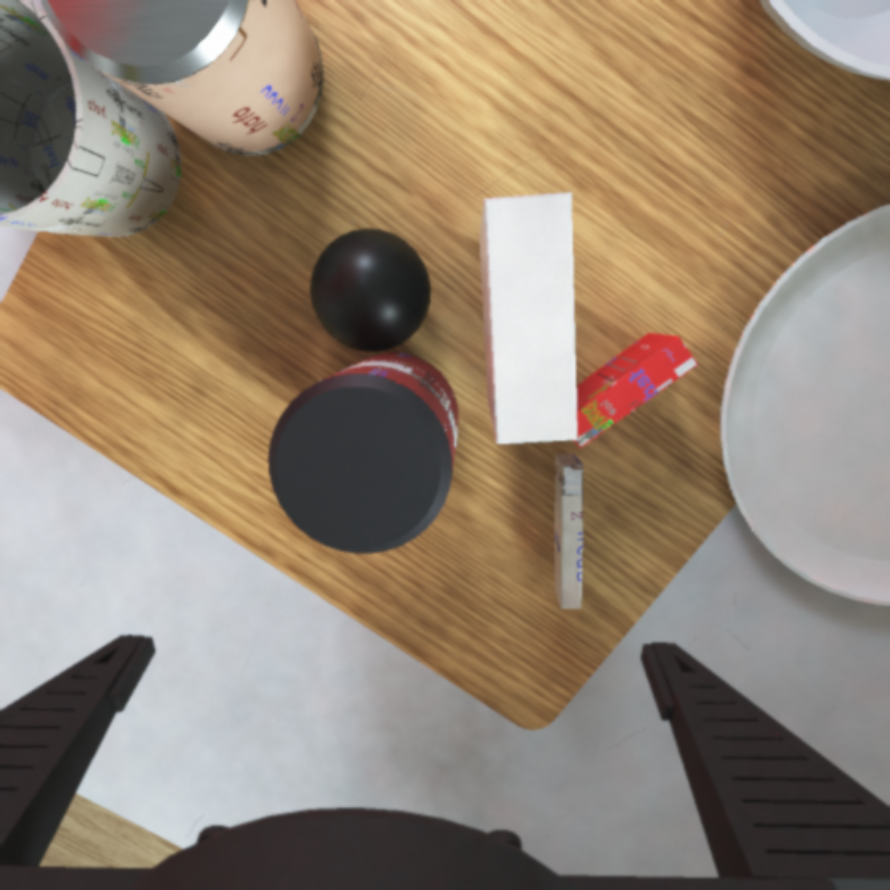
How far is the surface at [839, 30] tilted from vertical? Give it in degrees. About 43 deg.
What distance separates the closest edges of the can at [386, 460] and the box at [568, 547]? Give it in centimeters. About 5 cm.
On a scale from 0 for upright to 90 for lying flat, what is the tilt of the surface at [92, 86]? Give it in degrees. About 1 deg.
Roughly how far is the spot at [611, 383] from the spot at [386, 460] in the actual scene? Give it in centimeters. About 12 cm.
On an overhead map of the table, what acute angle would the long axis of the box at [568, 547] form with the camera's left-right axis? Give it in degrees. About 88 deg.
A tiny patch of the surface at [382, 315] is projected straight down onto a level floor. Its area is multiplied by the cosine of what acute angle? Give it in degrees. About 30 deg.
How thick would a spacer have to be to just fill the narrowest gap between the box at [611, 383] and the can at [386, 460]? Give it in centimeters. About 5 cm.
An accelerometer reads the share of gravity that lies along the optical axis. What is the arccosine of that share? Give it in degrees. About 12 deg.
